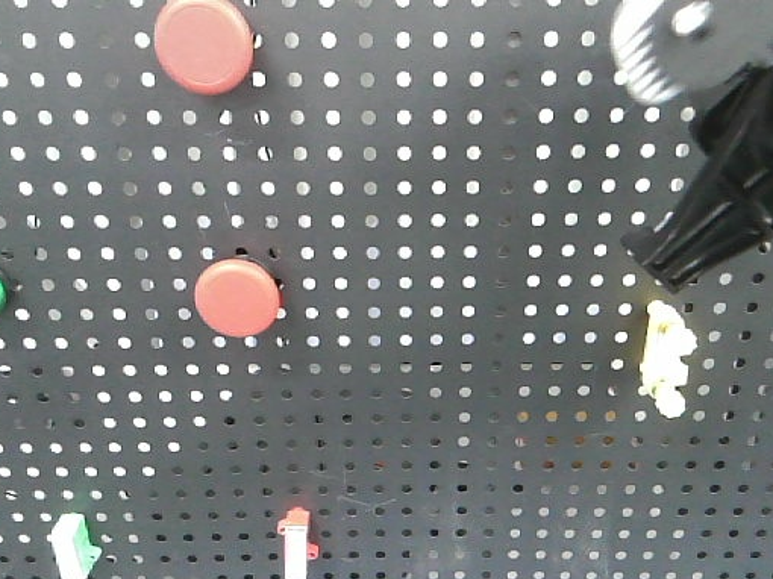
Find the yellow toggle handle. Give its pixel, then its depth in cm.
(672, 338), 34.4 cm
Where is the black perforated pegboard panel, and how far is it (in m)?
(356, 376), 0.392 m
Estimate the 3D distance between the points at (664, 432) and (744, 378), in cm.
5.0
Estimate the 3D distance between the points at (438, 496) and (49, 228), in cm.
24.5
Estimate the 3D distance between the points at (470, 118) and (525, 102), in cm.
2.5
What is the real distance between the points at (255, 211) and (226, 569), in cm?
22.1
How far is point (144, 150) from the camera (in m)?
0.339
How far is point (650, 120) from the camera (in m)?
0.338
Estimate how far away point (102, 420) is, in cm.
40.1
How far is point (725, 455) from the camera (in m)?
0.416
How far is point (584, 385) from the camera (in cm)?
39.4
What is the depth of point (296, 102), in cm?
32.9
